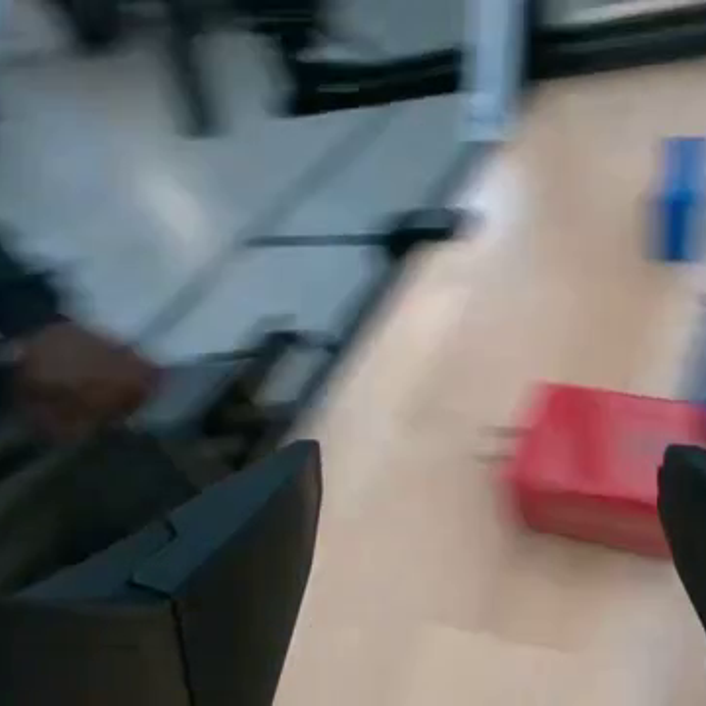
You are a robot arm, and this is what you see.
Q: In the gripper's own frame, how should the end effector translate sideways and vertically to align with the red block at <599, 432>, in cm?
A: 4.5 cm to the right / 3.8 cm down.
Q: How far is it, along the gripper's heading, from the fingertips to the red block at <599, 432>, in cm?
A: About 8.5 cm.
